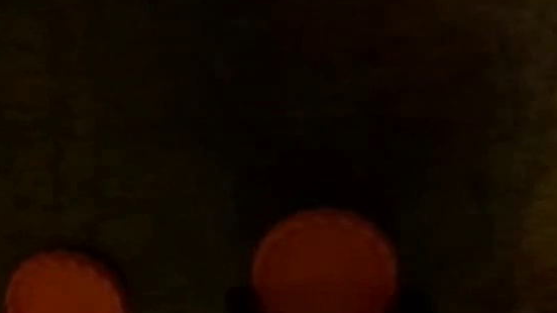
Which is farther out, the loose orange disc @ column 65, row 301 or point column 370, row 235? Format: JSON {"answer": "loose orange disc @ column 65, row 301"}
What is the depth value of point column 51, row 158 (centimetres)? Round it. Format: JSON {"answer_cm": 17}
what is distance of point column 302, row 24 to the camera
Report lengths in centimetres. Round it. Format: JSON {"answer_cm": 16}
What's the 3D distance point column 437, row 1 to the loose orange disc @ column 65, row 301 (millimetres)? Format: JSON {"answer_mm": 114}
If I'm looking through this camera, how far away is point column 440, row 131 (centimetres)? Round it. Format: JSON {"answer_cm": 17}
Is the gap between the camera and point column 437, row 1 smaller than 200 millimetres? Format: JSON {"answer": true}
